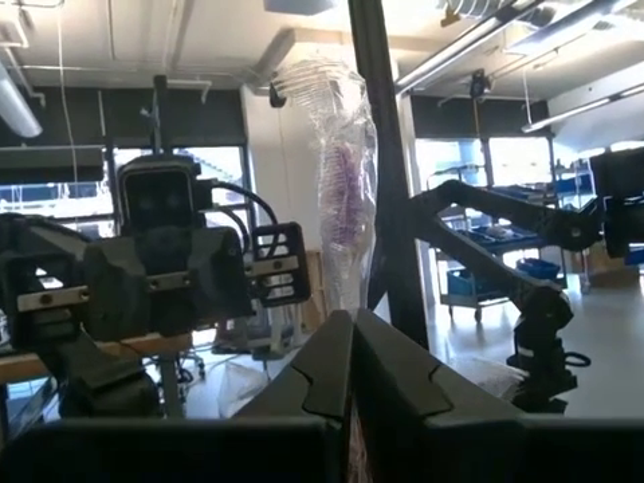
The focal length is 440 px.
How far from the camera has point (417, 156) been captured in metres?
5.283

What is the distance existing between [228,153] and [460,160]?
9.247 ft

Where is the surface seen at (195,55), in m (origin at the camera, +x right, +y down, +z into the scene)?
(-1.184, -1.731, 4.023)

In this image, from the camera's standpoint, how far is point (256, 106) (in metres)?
4.663

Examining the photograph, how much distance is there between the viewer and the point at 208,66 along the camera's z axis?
13.936 ft

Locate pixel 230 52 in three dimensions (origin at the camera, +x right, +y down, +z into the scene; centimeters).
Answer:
(-86.7, -177.4, 407.4)

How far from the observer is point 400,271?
543mm

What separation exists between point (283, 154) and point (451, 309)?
236.9 cm

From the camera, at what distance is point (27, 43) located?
3399mm

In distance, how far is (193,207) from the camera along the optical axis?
30.2 centimetres

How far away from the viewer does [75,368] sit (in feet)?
1.346

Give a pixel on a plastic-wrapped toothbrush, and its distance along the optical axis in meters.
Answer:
(344,175), 0.125 meters

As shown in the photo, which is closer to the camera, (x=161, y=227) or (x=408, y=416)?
(x=408, y=416)

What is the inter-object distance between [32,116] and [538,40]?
443.6 centimetres

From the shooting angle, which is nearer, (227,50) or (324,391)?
(324,391)

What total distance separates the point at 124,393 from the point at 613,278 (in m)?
6.081

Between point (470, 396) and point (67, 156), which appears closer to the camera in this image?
point (470, 396)

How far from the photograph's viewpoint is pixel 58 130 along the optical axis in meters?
4.001
